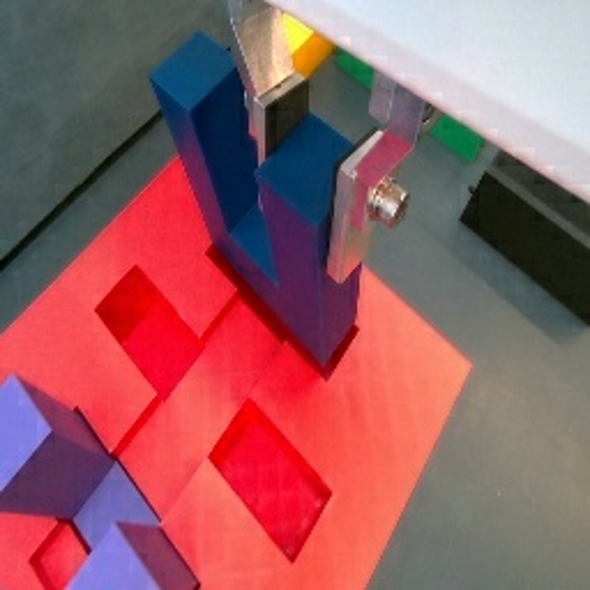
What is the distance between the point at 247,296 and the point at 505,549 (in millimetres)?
211

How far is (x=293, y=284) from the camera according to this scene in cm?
16.3

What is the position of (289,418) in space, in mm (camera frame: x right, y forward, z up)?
(1, 205, -51)

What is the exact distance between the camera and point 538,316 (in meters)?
0.287

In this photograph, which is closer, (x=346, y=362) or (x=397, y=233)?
(x=346, y=362)

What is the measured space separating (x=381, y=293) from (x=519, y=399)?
129 mm

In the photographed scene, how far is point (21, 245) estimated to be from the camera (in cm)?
30.6

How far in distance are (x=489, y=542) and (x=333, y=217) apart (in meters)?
0.211

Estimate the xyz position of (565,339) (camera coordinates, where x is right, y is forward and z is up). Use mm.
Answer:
(218, 281, -25)

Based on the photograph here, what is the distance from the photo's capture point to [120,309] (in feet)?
0.809

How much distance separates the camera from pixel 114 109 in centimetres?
32.9

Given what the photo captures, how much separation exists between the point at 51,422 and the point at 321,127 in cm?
14.7

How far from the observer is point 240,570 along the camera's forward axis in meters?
0.179

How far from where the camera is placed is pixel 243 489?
232 millimetres

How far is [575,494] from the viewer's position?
0.242 metres

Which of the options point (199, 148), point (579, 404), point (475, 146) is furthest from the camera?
point (475, 146)

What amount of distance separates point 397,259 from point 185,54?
20.8cm

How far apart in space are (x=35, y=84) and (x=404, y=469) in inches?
13.85

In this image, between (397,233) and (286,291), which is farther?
(397,233)

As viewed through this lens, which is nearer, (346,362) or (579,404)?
(346,362)

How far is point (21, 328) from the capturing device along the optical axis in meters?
0.221

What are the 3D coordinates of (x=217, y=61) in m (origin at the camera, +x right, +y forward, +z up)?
(-0.031, 0.157, 0.078)

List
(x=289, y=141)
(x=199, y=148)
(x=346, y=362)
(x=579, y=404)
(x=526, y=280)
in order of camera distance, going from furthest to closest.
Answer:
(x=526, y=280) > (x=579, y=404) > (x=346, y=362) > (x=199, y=148) > (x=289, y=141)
